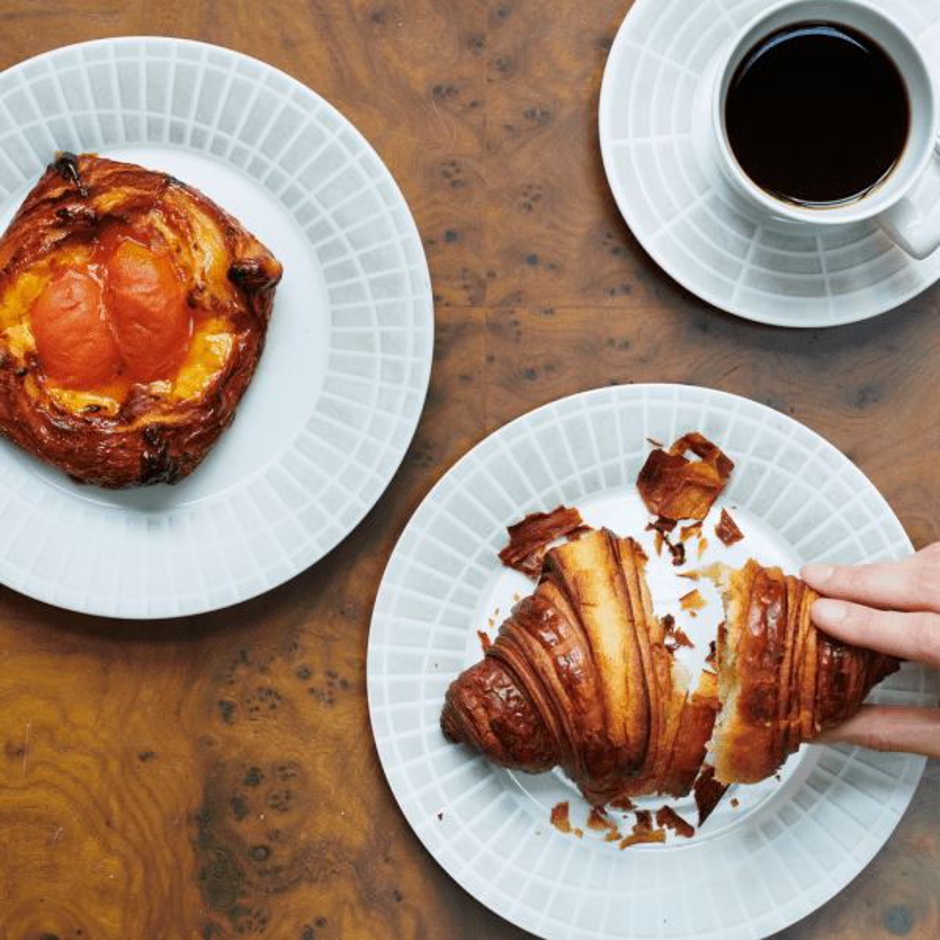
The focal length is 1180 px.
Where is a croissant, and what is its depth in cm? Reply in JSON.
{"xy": [641, 693], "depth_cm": 42.1}
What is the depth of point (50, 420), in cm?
43.1
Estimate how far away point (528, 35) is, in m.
0.472
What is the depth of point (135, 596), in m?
0.457
